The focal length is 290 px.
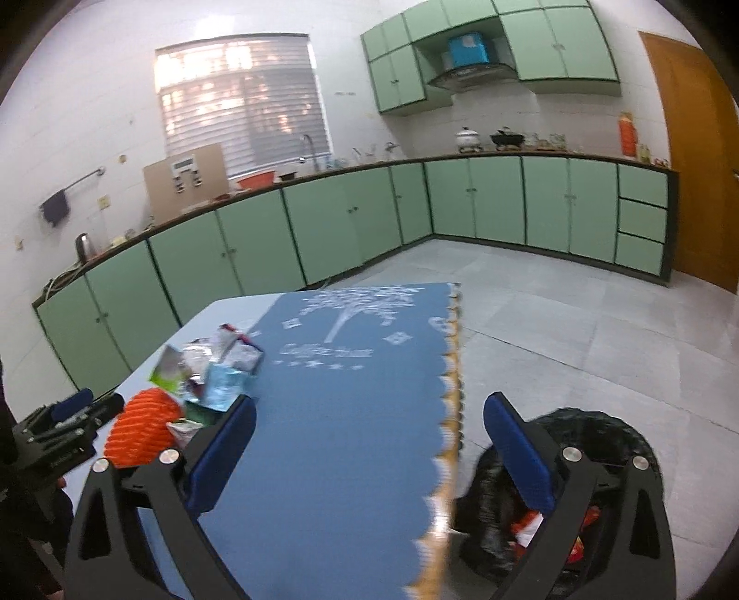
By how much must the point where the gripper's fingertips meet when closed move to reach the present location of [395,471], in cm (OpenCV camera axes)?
(1.9, 8.9, 7.1)

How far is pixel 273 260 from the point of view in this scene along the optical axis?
1708 millimetres

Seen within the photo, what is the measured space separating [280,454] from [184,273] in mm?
1541

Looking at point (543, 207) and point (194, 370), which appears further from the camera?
point (543, 207)

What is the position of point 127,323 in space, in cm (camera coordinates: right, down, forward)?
(-138.8, 5.3, 117.9)

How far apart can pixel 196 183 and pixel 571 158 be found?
8.062 feet

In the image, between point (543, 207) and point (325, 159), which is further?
point (325, 159)

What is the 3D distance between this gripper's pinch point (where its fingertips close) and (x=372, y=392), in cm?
16.2

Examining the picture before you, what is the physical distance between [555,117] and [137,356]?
3525mm

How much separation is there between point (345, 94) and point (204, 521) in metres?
3.08

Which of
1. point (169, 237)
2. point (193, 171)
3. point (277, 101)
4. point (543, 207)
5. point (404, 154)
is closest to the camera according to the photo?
point (169, 237)

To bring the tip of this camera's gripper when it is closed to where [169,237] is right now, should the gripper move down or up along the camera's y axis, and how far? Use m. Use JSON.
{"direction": "up", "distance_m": 0.465}

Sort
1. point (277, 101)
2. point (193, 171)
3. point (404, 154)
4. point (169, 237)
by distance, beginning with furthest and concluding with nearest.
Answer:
point (404, 154) > point (277, 101) > point (193, 171) > point (169, 237)

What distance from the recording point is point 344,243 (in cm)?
200.4

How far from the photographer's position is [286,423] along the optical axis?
0.26 metres

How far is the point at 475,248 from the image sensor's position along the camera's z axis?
7.272ft

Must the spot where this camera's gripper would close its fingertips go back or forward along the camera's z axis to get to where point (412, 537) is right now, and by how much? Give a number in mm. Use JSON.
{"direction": "forward", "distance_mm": 20}

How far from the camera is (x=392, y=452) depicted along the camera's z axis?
0.717 feet

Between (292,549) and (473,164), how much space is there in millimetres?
2423

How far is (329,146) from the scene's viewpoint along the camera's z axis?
2257 mm

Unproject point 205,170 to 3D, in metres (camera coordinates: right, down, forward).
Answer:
(-1.062, -0.929, 1.427)

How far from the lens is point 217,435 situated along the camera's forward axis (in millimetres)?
78

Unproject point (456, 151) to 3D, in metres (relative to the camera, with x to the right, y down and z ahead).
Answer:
(0.898, -1.692, 2.494)

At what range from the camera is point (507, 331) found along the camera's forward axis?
3.809ft

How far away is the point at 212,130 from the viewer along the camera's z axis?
1.58 metres

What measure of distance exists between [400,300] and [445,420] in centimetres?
23.7

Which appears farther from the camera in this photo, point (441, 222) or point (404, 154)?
point (404, 154)
